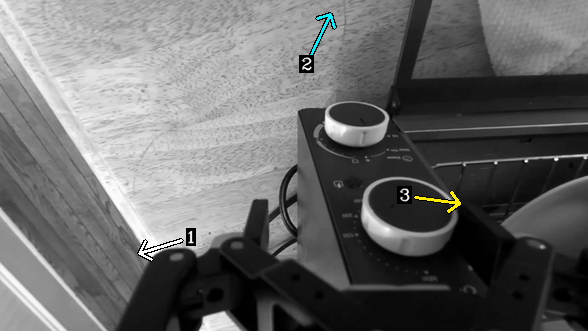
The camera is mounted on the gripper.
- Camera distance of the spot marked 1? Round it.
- 141 cm
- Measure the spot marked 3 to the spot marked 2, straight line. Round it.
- 17 cm
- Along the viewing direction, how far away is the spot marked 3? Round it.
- 15 cm
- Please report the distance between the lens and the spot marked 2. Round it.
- 25 cm
